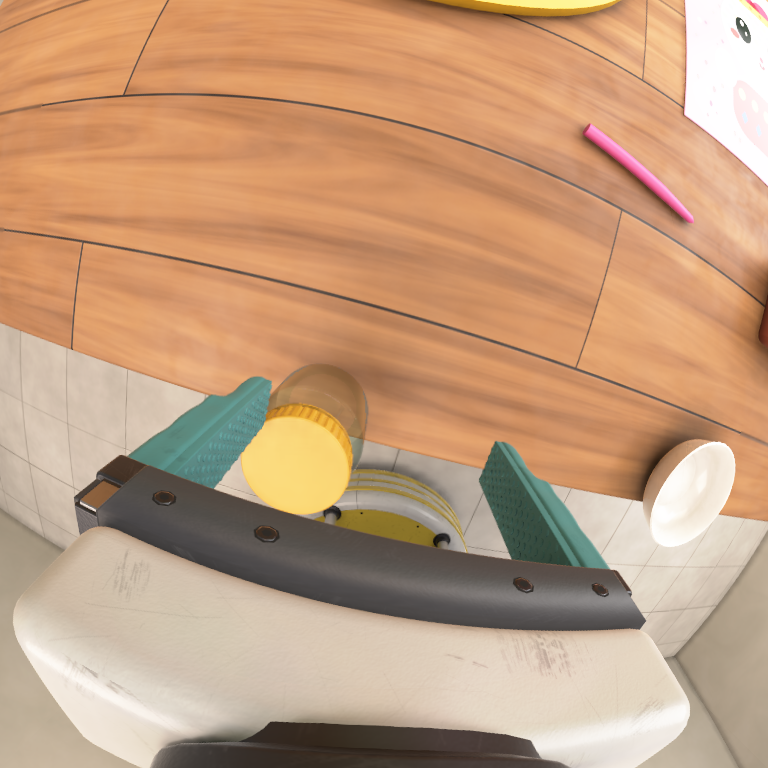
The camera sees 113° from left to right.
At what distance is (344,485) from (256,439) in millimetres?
53

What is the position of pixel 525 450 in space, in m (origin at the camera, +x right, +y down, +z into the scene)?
(0.119, 0.056, 0.308)

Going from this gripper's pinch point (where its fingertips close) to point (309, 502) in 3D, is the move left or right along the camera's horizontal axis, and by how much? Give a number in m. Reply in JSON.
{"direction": "left", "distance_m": 0.040}

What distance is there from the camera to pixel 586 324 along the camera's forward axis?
279 millimetres

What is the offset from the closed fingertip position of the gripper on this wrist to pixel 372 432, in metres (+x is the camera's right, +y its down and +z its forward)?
(-0.007, 0.014, 0.120)

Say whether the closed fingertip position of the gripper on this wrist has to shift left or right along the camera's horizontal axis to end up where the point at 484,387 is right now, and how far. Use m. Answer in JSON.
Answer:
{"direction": "right", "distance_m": 0.080}

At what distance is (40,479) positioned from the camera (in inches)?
47.01

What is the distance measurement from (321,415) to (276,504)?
0.059 meters

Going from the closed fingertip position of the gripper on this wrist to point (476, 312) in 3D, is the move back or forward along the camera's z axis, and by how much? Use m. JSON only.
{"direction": "forward", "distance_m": 0.094}

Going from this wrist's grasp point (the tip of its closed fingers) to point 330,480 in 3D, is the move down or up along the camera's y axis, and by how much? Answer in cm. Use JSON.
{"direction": "down", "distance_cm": 2.8}

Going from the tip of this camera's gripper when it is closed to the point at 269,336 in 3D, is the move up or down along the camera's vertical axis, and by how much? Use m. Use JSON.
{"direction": "up", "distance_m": 0.060}

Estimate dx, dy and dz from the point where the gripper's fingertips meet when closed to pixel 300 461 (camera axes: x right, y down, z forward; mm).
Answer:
(-42, 17, 16)

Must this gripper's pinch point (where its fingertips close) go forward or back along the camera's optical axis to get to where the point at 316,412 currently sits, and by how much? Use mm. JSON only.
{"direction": "forward", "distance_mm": 23}

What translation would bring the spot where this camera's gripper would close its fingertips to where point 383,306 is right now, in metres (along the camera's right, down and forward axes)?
(0.002, -0.080, 0.093)

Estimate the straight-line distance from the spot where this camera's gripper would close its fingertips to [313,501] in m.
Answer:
0.060

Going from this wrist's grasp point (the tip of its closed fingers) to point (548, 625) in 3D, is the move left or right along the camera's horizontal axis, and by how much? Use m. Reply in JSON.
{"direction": "right", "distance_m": 0.032}

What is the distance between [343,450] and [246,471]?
0.057m

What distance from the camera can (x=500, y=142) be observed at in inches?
9.52

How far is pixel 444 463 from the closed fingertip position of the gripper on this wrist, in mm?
984

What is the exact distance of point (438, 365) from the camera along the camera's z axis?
0.289 meters
